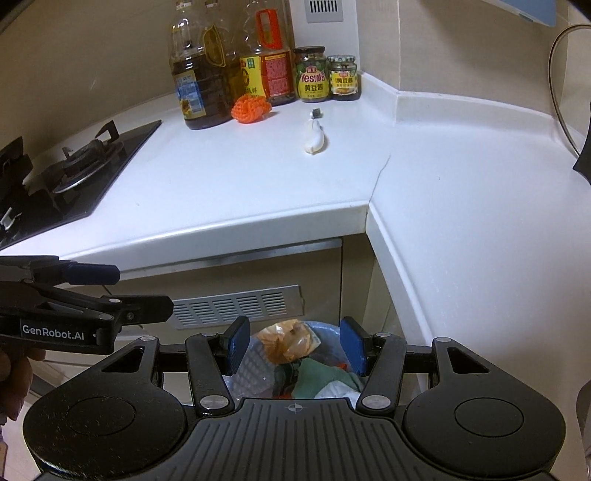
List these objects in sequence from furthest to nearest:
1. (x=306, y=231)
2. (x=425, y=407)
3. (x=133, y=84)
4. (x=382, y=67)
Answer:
(x=133, y=84) → (x=382, y=67) → (x=306, y=231) → (x=425, y=407)

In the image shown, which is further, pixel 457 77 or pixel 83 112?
pixel 83 112

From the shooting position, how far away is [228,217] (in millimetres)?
267

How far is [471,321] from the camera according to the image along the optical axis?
155 millimetres

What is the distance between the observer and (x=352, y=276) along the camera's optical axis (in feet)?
1.196

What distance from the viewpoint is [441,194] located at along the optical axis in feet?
0.835

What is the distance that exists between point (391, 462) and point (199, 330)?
446mm

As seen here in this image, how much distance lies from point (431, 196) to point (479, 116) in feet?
0.976

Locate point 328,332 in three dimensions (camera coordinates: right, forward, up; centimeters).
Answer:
(6.0, 41.6, -12.8)

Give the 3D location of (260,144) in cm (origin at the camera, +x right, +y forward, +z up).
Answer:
(-4.2, 38.2, 15.5)

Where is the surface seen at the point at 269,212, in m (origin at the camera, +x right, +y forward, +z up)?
(-0.019, 0.262, 0.036)

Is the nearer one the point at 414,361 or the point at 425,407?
the point at 425,407

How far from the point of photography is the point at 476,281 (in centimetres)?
17.7

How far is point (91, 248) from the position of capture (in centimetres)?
26.6

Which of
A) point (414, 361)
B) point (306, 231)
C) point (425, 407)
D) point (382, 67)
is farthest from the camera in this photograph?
point (382, 67)

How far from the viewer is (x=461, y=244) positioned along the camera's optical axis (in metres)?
0.204

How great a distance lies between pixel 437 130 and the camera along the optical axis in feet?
1.223

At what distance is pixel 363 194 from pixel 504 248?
0.150 meters

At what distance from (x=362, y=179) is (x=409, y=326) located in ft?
0.545

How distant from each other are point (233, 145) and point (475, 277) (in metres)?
0.363

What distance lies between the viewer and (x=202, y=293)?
369mm

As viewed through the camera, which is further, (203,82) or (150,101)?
(150,101)

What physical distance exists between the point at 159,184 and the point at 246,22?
37.2cm
